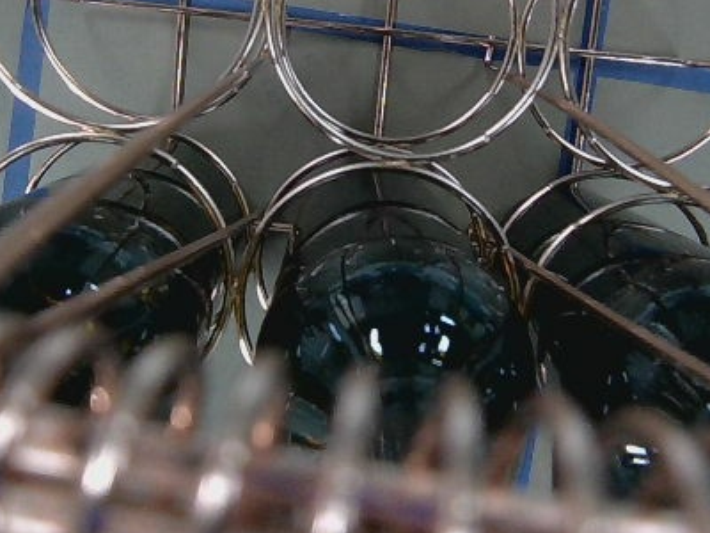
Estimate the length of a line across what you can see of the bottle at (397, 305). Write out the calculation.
Physical span ≈ 6.1 cm
Edges: (270, 349), (500, 270)
Span in pixels = √((500 - 270)² + (349 - 270)²) = 243 px
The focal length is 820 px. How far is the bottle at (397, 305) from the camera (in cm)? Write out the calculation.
Distance = focal length × physical span / span in pixels = 820 × 6.1 / 243 = 20.6 cm
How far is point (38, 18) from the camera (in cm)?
33.2
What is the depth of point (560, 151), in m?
0.36
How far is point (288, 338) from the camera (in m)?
0.20
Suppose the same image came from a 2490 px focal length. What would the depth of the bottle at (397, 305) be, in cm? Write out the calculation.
Distance = focal length × physical span / span in pixels = 2490 × 6.1 / 243 = 62.5 cm
